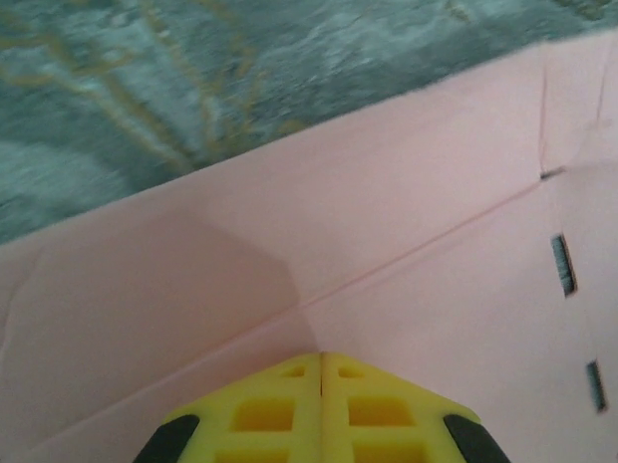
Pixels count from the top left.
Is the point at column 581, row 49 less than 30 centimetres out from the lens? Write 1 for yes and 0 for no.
1
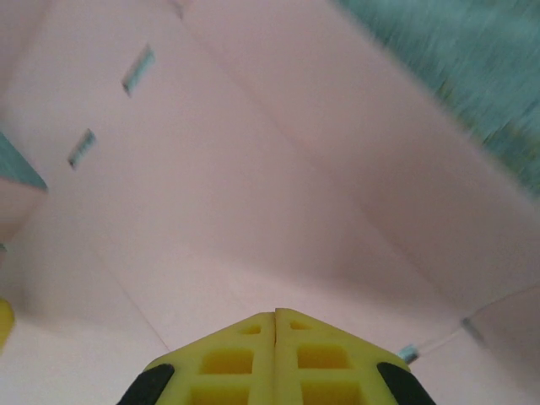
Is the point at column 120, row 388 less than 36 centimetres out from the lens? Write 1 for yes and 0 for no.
1
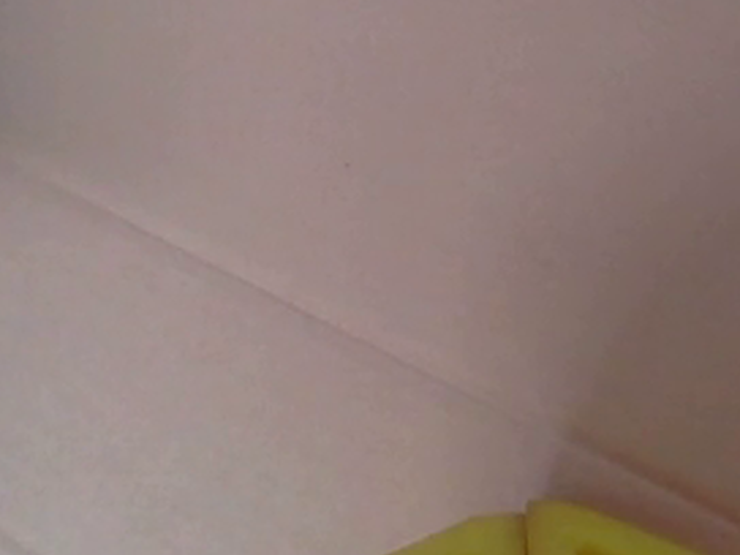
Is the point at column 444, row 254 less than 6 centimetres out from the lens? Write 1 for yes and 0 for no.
0
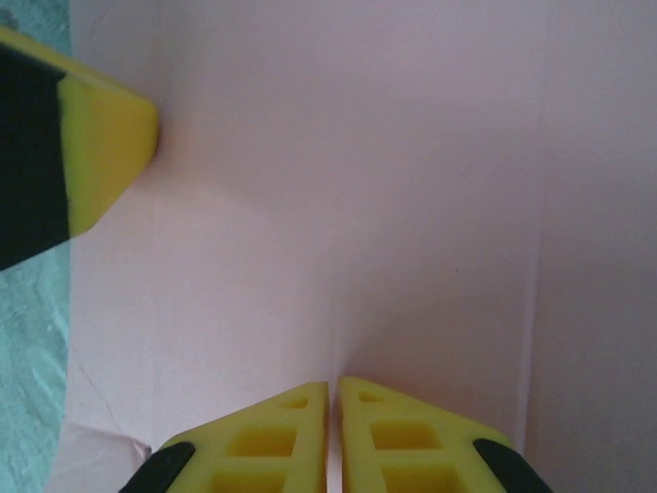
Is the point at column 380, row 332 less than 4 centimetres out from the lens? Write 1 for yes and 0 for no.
0
